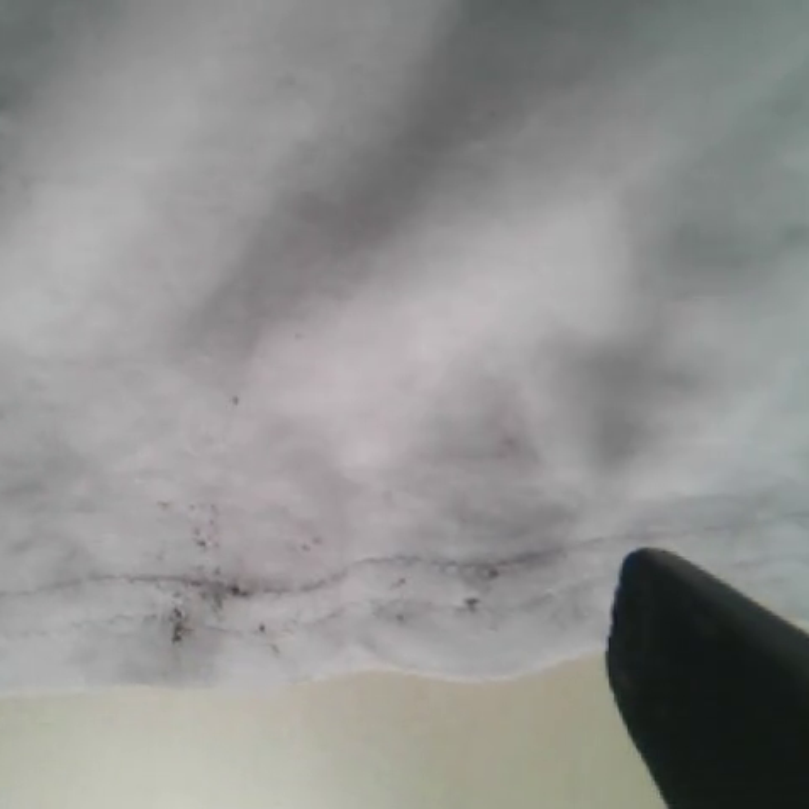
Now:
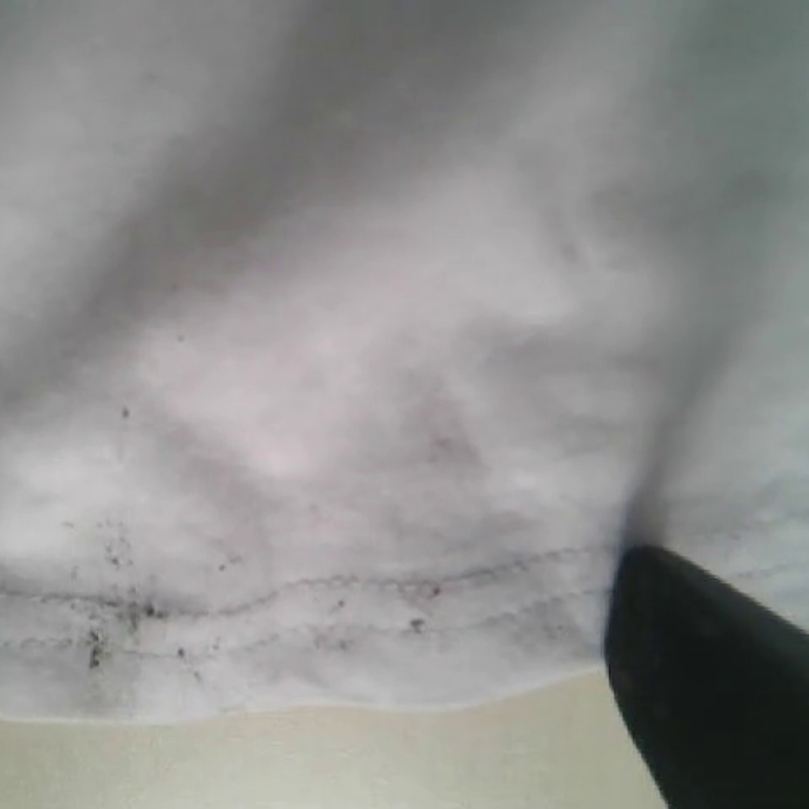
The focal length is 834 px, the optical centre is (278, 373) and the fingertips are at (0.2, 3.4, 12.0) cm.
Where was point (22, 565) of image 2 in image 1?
[113, 549]
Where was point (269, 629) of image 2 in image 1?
[337, 603]
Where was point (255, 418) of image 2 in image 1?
[348, 412]
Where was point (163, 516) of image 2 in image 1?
[254, 500]
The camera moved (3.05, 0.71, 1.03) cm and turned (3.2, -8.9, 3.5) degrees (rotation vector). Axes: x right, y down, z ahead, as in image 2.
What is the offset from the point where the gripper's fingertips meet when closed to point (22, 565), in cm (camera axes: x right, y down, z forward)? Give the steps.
Match in image 1: (113, 549)
Lens distortion: small
With the camera's turn undone = (113, 549) rotated by (-3.2, 8.9, -3.5) degrees = (256, 601)
Parallax in x = 256 - 22 = 234 px
Pixels from centre = 256 - 278 = -22 px
Depth = (focal length · move right - pixels from centre · move ahead) / parallax = (834 · 3.05 - (-22) · 1.03) / 234 = (2543.7 - (-22.66)) / 234 = 2566.36 / 234 = 11.0 cm
Right of the camera = (x - centre x) · depth / focal length = (22 - 278) · 11.0 / 834 = -3.4 cm
Down from the camera = (y - centre y) · depth / focal length = (565 - 373) · 11.0 / 834 = 2.5 cm
From the fingertips = (right, down, depth) - fingertips = (-3.4, 2.5, 11.0) - (0.2, 3.4, 12.0) = (-3.6, -0.9, -1.0) cm
Between the fingers? maybe
